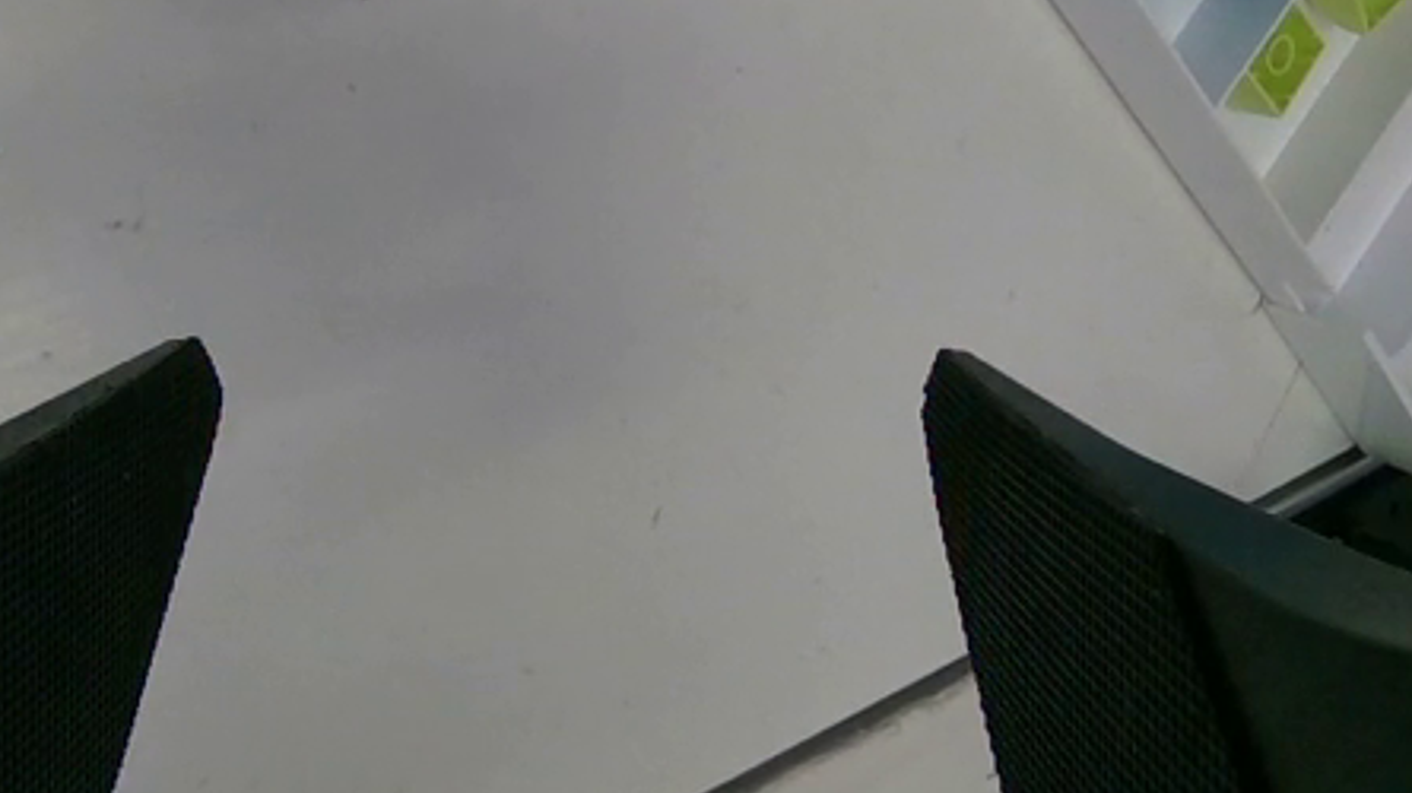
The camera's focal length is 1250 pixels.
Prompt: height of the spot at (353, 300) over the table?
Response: about 0.0 centimetres

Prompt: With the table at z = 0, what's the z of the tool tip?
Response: about 16.7 centimetres

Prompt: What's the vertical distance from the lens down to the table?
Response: about 29.5 centimetres

